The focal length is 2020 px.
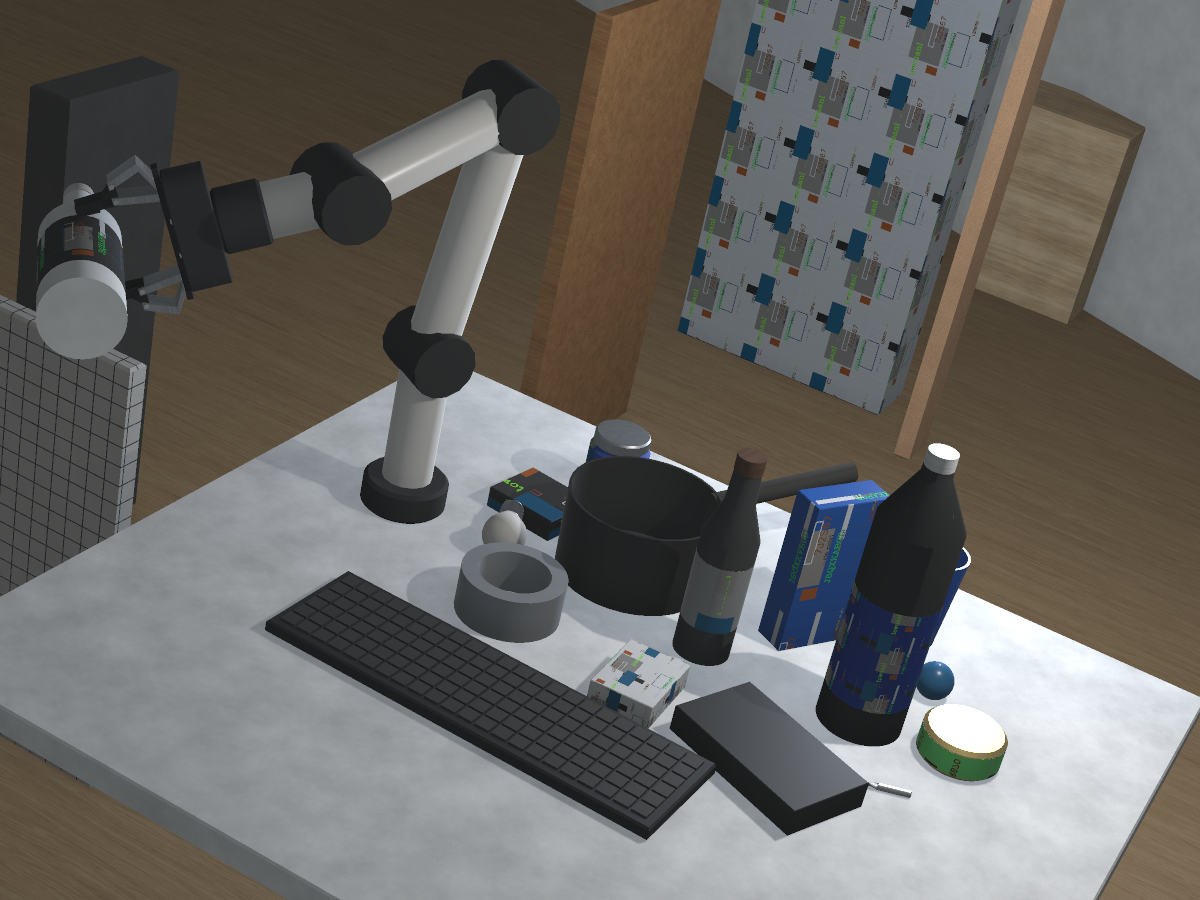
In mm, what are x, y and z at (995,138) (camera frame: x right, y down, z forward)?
(785, -618, 4008)

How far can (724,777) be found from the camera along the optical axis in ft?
6.20

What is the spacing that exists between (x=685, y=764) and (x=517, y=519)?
380mm

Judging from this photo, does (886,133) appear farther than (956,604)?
Yes

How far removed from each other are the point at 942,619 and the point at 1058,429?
2.60m

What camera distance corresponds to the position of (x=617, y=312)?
4016 millimetres

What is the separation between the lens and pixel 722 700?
1.95 m

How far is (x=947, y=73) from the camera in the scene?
13.656ft

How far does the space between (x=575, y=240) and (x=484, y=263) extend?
1645mm

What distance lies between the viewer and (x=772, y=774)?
186.1cm

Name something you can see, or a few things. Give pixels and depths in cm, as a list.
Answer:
- pot (652, 512): 223.0 cm

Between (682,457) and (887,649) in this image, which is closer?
(887,649)

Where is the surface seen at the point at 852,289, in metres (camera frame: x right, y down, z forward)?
(0.554, -0.352, 4.434)

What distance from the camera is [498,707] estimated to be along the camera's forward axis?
1.89 m

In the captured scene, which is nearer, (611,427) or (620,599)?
(620,599)

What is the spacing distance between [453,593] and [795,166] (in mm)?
2518

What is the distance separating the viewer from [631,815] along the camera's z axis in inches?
70.60

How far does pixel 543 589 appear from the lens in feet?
6.79
